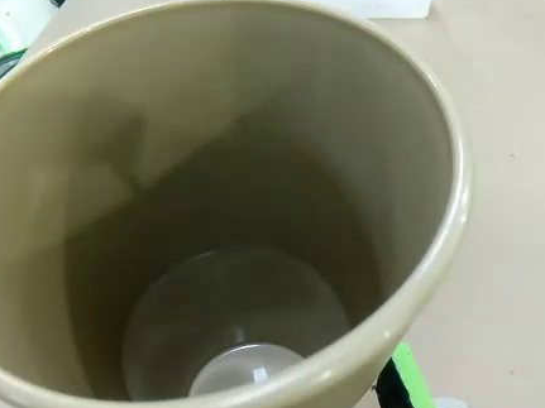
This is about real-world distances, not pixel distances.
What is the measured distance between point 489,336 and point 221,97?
6.70 inches

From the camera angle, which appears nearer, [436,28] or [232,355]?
[232,355]

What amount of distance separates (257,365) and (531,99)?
0.292 meters

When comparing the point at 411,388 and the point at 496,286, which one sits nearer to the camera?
the point at 411,388

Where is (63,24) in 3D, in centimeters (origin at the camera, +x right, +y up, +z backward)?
(-22.9, 20.2, -44.8)

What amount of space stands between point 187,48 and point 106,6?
1.415 ft

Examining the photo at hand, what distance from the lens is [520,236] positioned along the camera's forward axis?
235mm

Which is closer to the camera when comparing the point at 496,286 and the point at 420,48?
the point at 496,286

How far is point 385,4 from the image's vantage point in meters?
0.380

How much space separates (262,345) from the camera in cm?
16.6

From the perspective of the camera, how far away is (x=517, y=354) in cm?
19.2

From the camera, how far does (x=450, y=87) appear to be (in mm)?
323

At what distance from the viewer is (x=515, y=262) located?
22.5 centimetres

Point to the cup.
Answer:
[225, 216]

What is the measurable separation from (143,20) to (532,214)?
9.39 inches

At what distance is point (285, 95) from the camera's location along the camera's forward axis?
0.117m

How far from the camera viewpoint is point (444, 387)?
0.611ft

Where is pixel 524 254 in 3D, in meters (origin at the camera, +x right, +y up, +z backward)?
(0.139, -0.027, -0.228)
